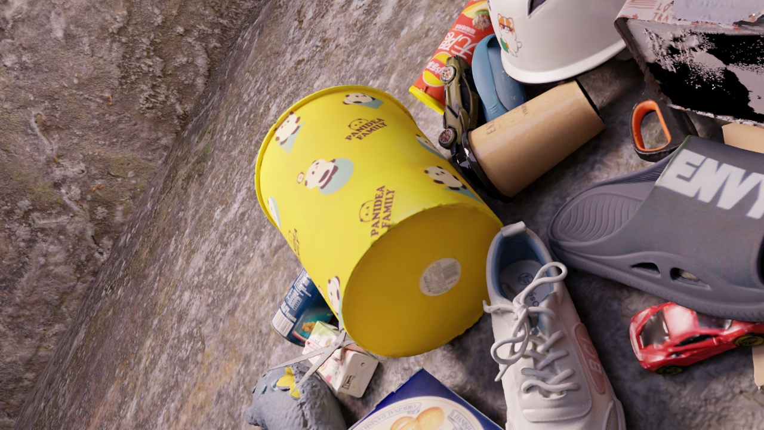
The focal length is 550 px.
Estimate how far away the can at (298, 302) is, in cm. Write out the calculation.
Opposite edges: (276, 332), (319, 292)
Actual span across the view ≈ 8.5 cm
Apparent span = √((319 - 276)² + (332 - 292)²) = 59 px
Distance = focal length × actual span / apparent span = 550 × 8.5 / 59 = 79.2 cm
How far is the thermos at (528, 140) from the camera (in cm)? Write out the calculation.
Opposite edges: (469, 180), (587, 93)
Actual span across the view ≈ 15.4 cm
Apparent span = √((587 - 469)² + (180 - 93)²) = 147 px
Distance = focal length × actual span / apparent span = 550 × 15.4 / 147 = 57.6 cm
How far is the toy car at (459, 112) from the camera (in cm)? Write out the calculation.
Opposite edges: (457, 55), (454, 156)
Actual span across the view ≈ 12.4 cm
Apparent span = √((457 - 454)² + (156 - 55)²) = 101 px
Distance = focal length × actual span / apparent span = 550 × 12.4 / 101 = 67.5 cm
